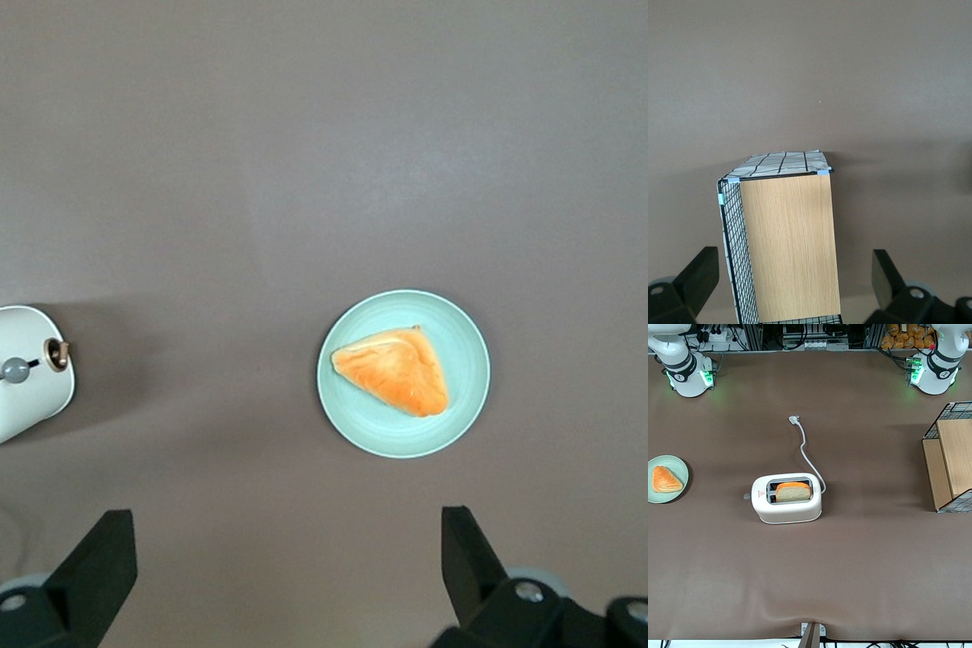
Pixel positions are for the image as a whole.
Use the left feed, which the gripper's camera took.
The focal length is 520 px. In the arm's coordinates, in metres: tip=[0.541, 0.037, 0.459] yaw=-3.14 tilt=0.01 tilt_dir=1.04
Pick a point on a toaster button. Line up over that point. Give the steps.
Toaster button: at (16, 371)
Going straight down, the gripper lands at: (322, 315)
Error right in the image ≈ -0.277 m
Error up in the image ≈ -0.029 m
Image right, in the arm's axes = (cos(yaw), sin(yaw)) = (cos(-3.14), sin(-3.14)) = (-1.000, -0.002)
Image up, in the arm's axes = (-sin(yaw), cos(yaw)) = (0.002, -1.000)
Move = error right * image right + error up * image up = -0.277 * (-1.000, -0.002) + (-0.029) * (0.002, -1.000) = (0.277, 0.030) m
Goal = tip + move = (0.541, 0.037) + (0.277, 0.030) = (0.818, 0.067) m
Length of the move = sqrt(0.277^2 + 0.030^2) = 0.279 m
Lined up before the move (within 0.02 m)? 0.279 >= 0.02, so no
